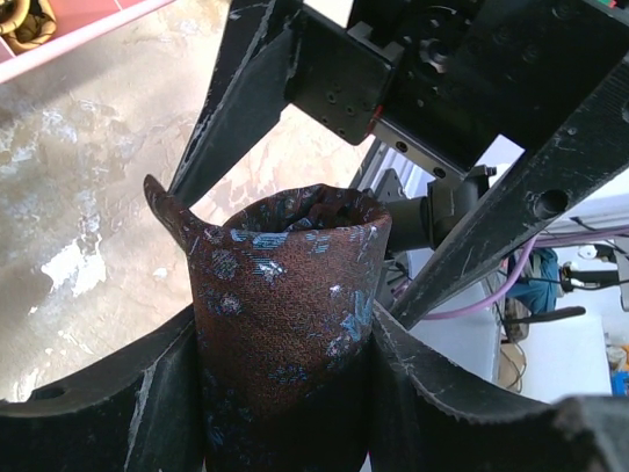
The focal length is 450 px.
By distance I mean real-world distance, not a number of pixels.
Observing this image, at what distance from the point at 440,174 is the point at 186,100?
21.3cm

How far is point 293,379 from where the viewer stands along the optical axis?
9.7cm

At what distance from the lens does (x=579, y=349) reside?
2.50 m

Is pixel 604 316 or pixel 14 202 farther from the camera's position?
pixel 604 316

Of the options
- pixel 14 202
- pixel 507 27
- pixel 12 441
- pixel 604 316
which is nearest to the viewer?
pixel 12 441

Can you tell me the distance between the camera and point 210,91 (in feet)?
0.53

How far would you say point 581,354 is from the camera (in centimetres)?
249.1

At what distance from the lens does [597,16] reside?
0.12 metres

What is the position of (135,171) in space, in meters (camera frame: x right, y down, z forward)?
(-0.114, -0.041, 0.285)

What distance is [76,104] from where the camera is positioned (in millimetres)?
257

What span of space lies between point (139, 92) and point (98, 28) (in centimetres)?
12.2

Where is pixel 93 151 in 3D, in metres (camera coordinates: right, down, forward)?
(-0.130, -0.050, 0.262)

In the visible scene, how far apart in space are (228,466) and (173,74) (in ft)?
0.94

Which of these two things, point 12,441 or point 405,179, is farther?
point 405,179

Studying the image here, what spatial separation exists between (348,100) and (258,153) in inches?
8.55

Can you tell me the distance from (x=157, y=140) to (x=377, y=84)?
184mm

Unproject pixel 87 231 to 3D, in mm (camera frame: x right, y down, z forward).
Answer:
(-128, -3, 253)

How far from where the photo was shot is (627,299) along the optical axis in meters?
0.83

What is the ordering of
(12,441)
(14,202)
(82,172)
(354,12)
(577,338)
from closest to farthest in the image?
(12,441), (354,12), (14,202), (82,172), (577,338)

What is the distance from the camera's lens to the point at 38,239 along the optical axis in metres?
0.23

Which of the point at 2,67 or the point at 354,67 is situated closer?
the point at 2,67

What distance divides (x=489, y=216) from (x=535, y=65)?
47 millimetres

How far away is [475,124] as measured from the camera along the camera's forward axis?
0.592 feet
